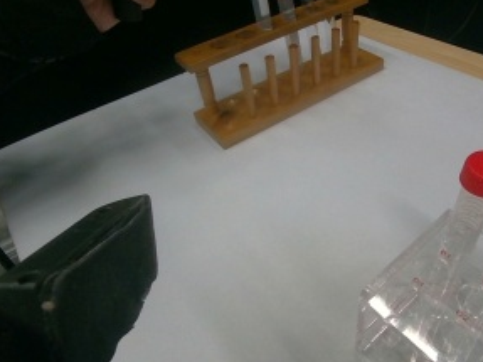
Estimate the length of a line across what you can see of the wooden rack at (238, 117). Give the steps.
True size ≈ 19.4 cm
Opposite edges: (204, 99), (357, 41)
Size in the image = sqrt((357 - 204)^2 + (99 - 41)^2) = 164 px
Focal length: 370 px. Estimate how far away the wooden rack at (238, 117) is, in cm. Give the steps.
Distance = focal length * true size / size in the image = 370 * 19.4 / 164 = 43.8 cm
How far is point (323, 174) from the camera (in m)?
0.347
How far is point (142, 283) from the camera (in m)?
0.078
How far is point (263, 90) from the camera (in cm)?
43.1
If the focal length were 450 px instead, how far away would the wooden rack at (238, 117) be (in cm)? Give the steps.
Distance = focal length * true size / size in the image = 450 * 19.4 / 164 = 53.2 cm
